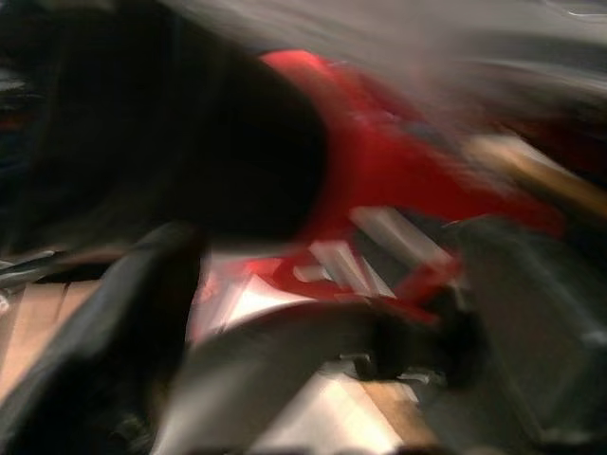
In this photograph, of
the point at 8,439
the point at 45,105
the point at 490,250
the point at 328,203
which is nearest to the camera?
the point at 8,439

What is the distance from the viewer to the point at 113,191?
240 mm

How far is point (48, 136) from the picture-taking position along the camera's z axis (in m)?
0.21

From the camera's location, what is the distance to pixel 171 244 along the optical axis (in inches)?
3.15

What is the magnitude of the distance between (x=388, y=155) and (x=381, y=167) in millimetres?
13

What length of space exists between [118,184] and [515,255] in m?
0.23

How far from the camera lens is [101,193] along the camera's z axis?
0.775 feet

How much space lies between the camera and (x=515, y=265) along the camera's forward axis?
0.243 feet

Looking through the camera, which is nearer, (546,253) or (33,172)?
(546,253)

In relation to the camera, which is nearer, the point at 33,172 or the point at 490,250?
the point at 490,250

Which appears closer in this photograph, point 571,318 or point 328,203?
point 571,318

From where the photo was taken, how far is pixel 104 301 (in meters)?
0.06

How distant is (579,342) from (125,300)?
0.242ft

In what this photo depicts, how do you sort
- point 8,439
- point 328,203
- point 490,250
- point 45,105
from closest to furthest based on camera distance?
1. point 8,439
2. point 490,250
3. point 45,105
4. point 328,203

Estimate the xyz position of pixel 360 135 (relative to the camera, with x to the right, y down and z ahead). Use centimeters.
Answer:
(5.5, -8.6, 37.5)

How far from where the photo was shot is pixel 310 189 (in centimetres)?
36.1

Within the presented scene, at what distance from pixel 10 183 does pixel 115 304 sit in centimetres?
20.2

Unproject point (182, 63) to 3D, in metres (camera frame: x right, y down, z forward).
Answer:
(-0.079, -0.103, 0.245)

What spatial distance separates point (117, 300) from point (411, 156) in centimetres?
37.0

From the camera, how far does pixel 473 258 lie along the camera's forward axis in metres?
0.09

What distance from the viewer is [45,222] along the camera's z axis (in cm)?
23.0

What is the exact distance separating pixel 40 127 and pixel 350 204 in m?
0.29

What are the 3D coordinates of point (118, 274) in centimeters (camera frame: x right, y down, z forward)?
(-3.4, 0.9, 6.8)
